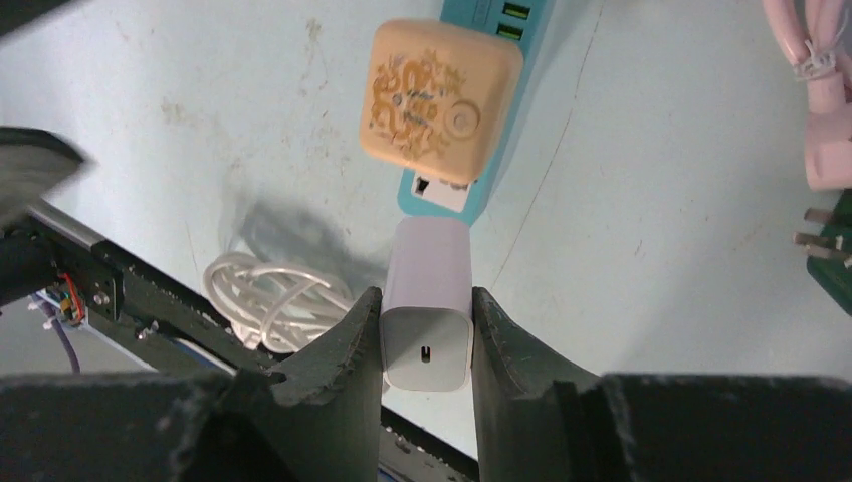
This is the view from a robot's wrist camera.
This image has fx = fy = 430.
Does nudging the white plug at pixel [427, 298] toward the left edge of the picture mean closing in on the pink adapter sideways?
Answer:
no
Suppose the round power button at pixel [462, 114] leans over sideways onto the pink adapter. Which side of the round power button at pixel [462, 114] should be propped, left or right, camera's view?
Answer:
right
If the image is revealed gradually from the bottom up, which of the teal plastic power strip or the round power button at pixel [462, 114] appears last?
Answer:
the teal plastic power strip
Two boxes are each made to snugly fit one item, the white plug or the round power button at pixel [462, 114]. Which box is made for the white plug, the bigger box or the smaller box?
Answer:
the bigger box
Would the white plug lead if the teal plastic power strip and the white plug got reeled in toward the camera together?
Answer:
yes
